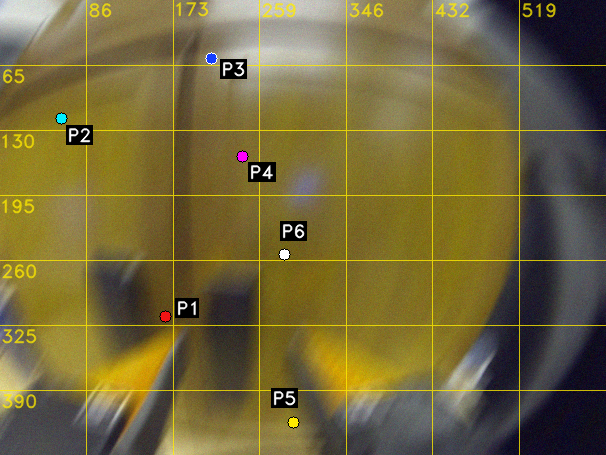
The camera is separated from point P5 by 209 mm.
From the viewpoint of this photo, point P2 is 122 mm away.
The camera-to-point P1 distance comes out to 162 mm.
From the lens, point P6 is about 163 mm away.
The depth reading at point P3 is 132 mm.
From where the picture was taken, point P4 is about 148 mm away.
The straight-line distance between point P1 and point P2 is 223 mm.
